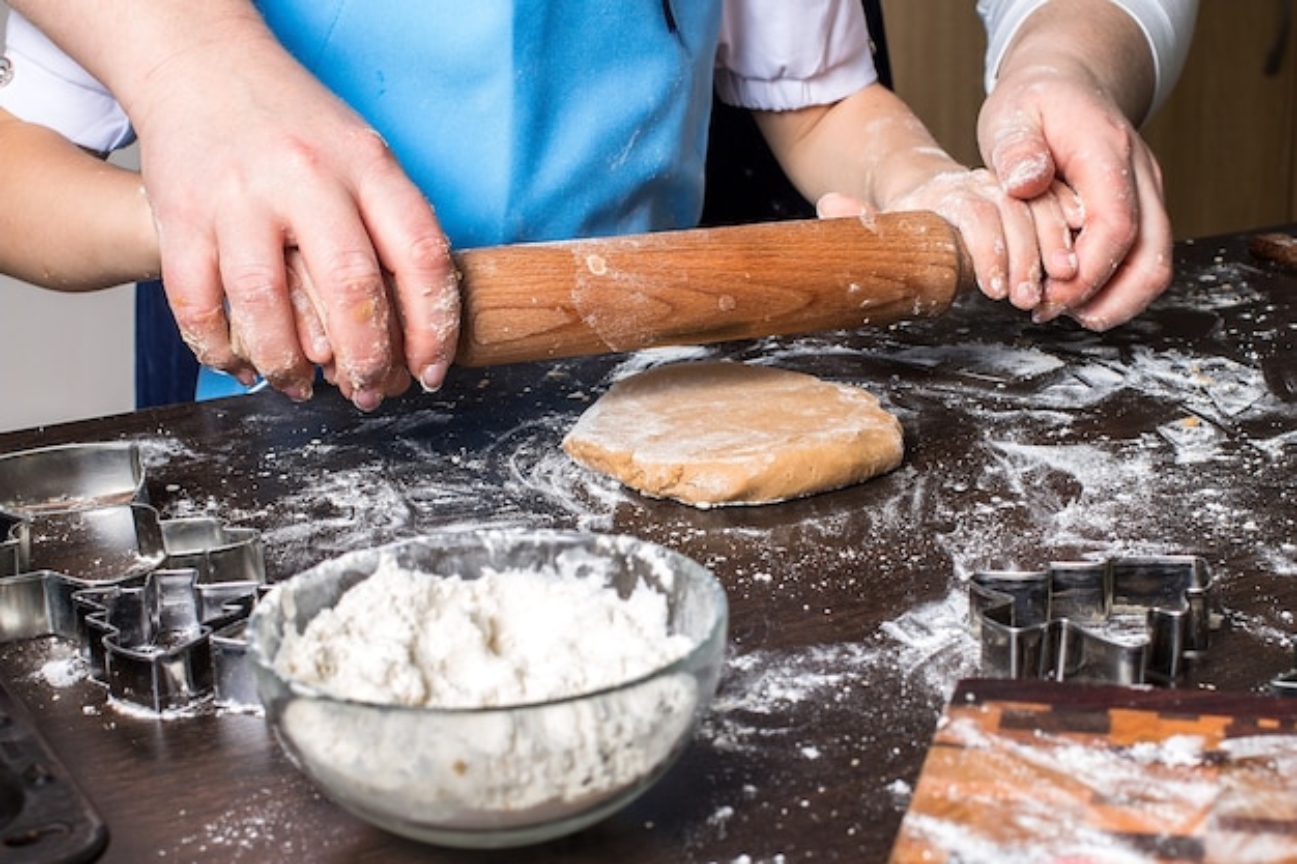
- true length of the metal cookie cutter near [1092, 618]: 0.09 m
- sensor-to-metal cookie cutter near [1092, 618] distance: 0.97 m
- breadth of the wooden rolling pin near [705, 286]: 0.05 m
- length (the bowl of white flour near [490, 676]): 0.16 m
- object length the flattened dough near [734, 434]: 0.16 m
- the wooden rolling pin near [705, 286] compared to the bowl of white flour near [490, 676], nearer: The bowl of white flour
